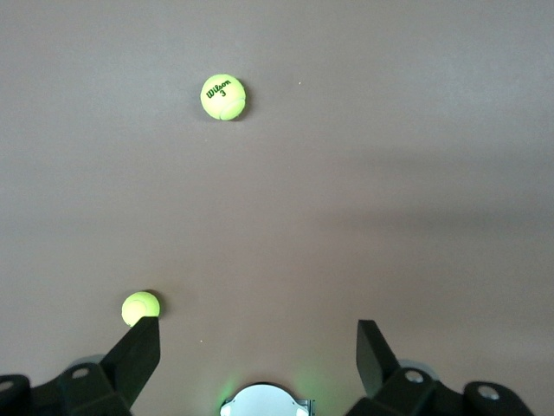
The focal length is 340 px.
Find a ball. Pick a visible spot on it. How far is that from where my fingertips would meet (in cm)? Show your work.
Where the fingertips would meet: pixel (258, 338), depth ~ 16.4 cm
Ball: pixel (222, 95), depth ~ 49.7 cm
Forward = object depth - fingertip depth = 49.7 - 16.4 = 33.3 cm
Right of the fingertips ~ -7.5 cm
Down from the fingertips ~ -23.4 cm
Distance = sqrt(forward**2 + right**2 + down**2) = sqrt(33.3**2 + (-7.5)**2 + (-23.4)**2) = 41.4 cm
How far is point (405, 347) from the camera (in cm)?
66.7
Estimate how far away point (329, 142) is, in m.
0.569
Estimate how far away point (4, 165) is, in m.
0.607
